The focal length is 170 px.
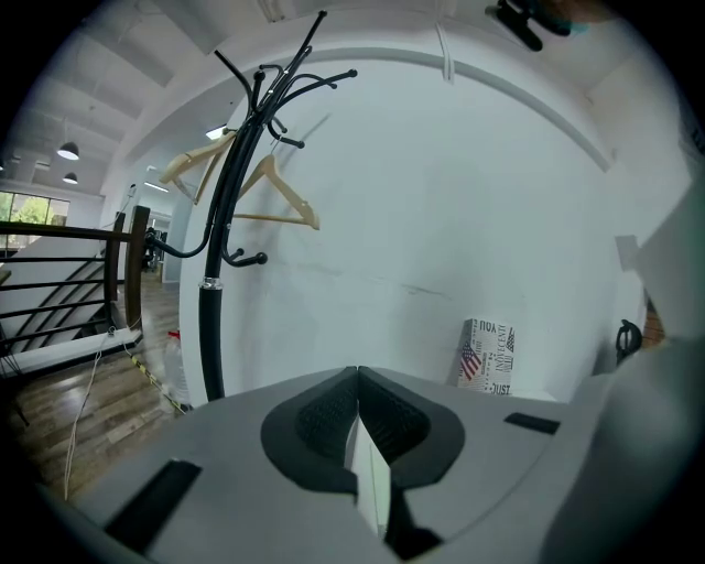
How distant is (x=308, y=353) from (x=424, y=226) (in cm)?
52.1

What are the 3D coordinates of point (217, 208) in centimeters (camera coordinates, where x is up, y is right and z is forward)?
(14.6, -27.1, 25.8)

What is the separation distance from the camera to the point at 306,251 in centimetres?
48.7

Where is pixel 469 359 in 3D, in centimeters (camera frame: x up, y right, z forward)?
(-20.5, 30.5, 36.7)

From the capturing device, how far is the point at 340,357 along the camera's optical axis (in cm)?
48.0

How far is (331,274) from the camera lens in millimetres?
480

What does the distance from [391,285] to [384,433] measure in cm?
40.4

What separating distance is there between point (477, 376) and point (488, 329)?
0.440 feet

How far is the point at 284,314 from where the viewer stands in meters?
0.499

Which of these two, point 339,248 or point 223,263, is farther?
point 223,263

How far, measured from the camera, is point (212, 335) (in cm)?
29.1

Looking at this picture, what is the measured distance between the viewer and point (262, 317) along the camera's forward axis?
509mm

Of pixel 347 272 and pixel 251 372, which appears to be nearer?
pixel 347 272

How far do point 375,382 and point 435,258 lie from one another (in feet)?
1.443

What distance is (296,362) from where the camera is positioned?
49.8cm

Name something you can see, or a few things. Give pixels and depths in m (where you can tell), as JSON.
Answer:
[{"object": "thin pale sheet", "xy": [371, 475]}, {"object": "black coat rack", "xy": [226, 221], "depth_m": 0.271}]

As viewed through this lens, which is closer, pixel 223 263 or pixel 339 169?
pixel 339 169

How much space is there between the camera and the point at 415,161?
44.3cm
